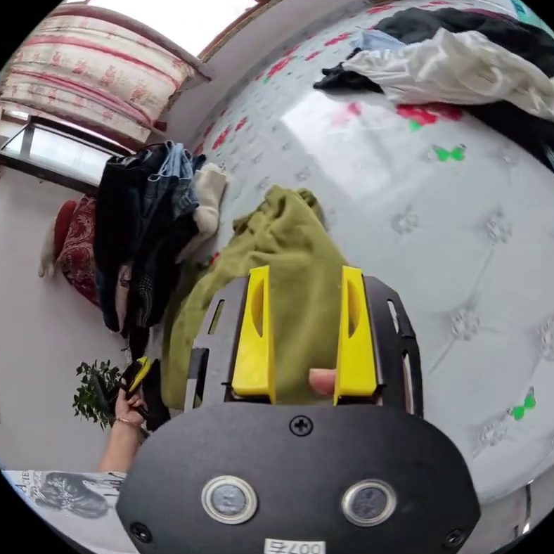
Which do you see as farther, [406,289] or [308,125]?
[308,125]

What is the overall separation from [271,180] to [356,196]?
29.9cm

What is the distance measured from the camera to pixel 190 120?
1.457 metres

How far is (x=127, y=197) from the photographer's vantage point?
1.703ft

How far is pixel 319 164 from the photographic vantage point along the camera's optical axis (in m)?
0.428

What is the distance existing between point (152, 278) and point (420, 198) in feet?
3.198

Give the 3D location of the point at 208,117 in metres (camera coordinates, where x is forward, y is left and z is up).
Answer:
(1.451, 0.681, 1.488)

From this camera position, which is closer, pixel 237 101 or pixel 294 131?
pixel 294 131

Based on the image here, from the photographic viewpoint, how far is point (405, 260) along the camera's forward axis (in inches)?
10.15

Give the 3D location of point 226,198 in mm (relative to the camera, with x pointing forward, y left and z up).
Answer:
(728, 200, 304)

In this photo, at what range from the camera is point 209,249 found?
2.329 ft

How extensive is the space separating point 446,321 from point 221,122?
1727mm

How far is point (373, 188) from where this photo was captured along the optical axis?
12.55 inches

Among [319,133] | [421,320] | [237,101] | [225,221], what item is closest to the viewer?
[421,320]

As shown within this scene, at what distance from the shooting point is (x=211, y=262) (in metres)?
0.669

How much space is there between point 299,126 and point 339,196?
36.9 centimetres

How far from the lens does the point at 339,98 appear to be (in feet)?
1.452
